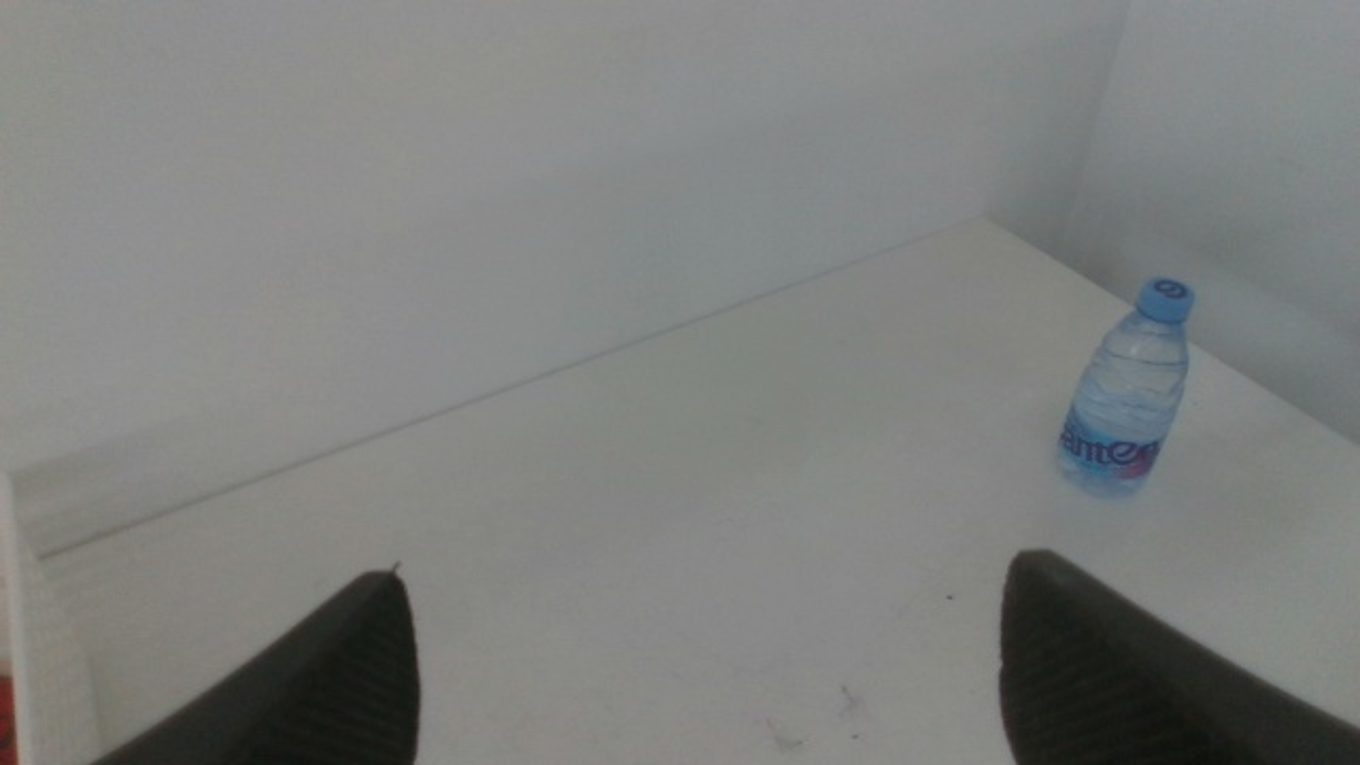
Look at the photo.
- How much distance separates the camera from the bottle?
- 61.9 cm.
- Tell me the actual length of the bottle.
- 15.5 cm.
